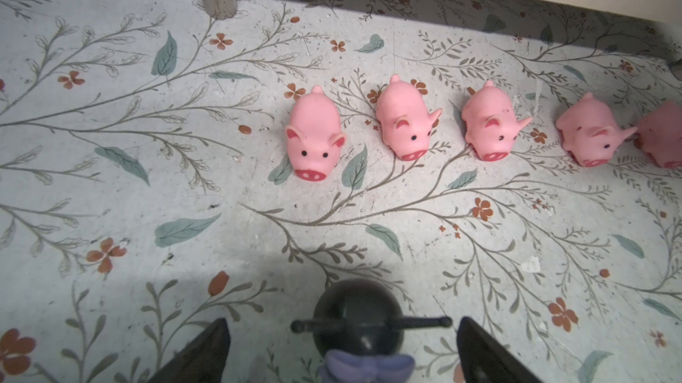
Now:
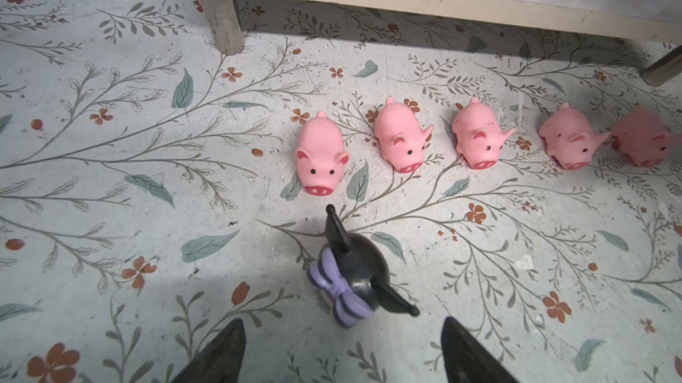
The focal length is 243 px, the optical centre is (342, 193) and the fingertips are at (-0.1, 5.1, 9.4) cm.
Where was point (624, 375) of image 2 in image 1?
out of view
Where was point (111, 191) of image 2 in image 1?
[79, 164]
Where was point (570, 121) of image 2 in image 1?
[593, 113]
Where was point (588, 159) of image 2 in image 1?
[609, 156]
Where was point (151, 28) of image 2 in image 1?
out of view
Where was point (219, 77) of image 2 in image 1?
[207, 43]
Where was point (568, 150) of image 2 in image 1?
[587, 145]
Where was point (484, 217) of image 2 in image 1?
[491, 213]
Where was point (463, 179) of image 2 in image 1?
[470, 171]
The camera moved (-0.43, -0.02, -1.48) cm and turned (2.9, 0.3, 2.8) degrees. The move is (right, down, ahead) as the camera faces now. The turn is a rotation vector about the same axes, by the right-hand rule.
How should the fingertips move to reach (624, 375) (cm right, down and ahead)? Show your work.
Match in image 1: out of view, so can't triangulate
Depth by eye ~ 15.1 cm
Right of the camera ~ 17.6 cm
Down from the camera ~ 10.6 cm
From the fingertips = (right, down, depth) - fingertips = (17.6, 10.6, 15.1) - (-0.1, 5.1, 9.4) = (17.7, 5.5, 5.7) cm
Between the fingers? no
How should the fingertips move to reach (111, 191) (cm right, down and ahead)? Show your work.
Match in image 1: (79, 164)
Lens distortion: small
Corrected for the turn = (79, 164) rotated by (-2.9, -0.3, -2.8) degrees = (76, 189)
Shift in x = 76 - 111 = -35 px
Pixels from centre = 76 - 342 = -266 px
Depth = (focal length * move right - pixels from centre * move ahead) / shift = (243 * (-0.43) - (-266) * (-1.48)) / (-35) = (-104.49 - 393.68) / (-35) = -498.17 / (-35) = 14.2 cm
Right of the camera = (x - centre x) * depth / focal length = (111 - 342) * 14.2 / 243 = -13.5 cm
Down from the camera = (y - centre y) * depth / focal length = (191 - 193) * 14.2 / 243 = -0.1 cm
From the fingertips = (right, down, depth) - fingertips = (-13.5, -0.1, 14.2) - (-0.1, 5.1, 9.4) = (-13.4, -5.2, 4.8) cm
Between the fingers? no
